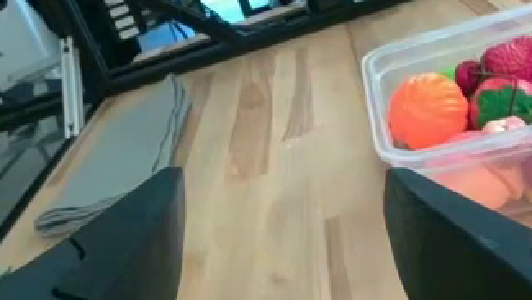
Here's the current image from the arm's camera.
The lateral correction needed for the red strawberry at 509,58 is to the right.
Looking down the gripper's axis, the fingertips are behind the red strawberry at 509,58 by 25.2 cm.
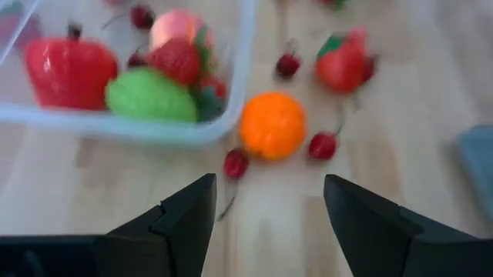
The lateral correction needed for the cherry at 235,166 is to the left.
Looking down the gripper's axis, the fingertips are behind the orange round fruit at 273,116 by 8.1 cm.
